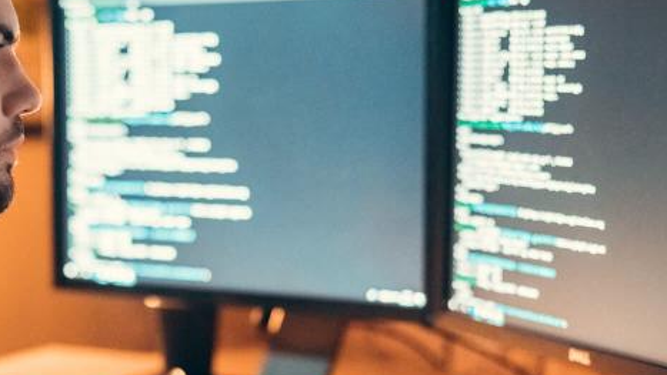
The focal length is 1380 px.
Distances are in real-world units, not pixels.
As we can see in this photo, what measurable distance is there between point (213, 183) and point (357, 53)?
25cm

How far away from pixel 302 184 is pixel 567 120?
1.32 feet

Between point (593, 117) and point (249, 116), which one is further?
point (249, 116)

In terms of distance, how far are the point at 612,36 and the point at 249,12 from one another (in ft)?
1.66

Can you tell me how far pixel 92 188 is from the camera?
176cm

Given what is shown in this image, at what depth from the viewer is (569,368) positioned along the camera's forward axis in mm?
1705

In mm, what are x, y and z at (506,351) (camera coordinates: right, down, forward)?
(225, 214, 1801)

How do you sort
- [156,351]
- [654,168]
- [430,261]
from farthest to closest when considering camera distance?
[156,351]
[430,261]
[654,168]

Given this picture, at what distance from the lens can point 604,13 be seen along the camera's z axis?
4.24 feet

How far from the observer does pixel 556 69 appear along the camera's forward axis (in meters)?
1.35

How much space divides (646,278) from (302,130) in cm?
50

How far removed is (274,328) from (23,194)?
596mm

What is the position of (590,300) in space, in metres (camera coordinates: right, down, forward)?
(0.25, 0.11, 1.33)

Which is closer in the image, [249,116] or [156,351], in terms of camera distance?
[249,116]

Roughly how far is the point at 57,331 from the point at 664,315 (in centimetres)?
119

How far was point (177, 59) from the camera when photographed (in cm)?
168

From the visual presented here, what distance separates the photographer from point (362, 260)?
1610 millimetres

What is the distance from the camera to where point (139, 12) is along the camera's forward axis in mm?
1698

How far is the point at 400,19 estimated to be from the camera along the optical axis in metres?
1.55

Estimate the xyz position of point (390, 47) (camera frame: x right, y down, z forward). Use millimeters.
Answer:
(64, -157, 1562)

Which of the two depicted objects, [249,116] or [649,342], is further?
[249,116]

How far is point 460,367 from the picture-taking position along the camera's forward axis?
6.21ft

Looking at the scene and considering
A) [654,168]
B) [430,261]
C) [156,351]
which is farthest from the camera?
[156,351]
